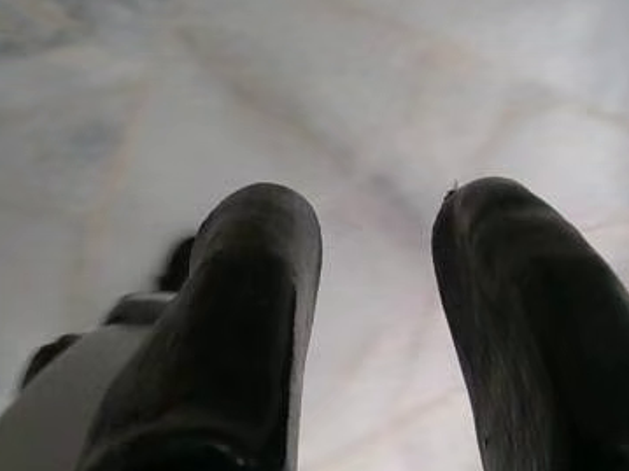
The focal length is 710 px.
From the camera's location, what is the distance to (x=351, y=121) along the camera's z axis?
0.600m

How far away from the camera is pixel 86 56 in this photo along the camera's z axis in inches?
23.10

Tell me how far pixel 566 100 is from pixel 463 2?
0.399 ft

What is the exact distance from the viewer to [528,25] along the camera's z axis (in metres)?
0.605

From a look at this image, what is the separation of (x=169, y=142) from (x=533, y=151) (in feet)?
1.010

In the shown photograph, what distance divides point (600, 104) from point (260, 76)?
0.294 m

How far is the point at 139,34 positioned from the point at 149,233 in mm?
158

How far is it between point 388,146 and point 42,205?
0.285m

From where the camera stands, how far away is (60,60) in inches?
23.08

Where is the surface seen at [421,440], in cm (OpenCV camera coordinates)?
(9.6, 18.4, 61.9)

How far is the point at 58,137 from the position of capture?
23.18 inches

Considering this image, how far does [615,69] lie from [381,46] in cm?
20.8

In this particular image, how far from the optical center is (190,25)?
1.933ft

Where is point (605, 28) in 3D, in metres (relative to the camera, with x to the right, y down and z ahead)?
(0.251, -0.178, 0.611)

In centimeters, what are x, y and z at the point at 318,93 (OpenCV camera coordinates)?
(0.4, -11.6, 59.7)

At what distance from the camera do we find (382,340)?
61.2 cm

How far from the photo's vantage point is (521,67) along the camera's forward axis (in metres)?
0.607

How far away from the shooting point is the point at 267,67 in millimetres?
594
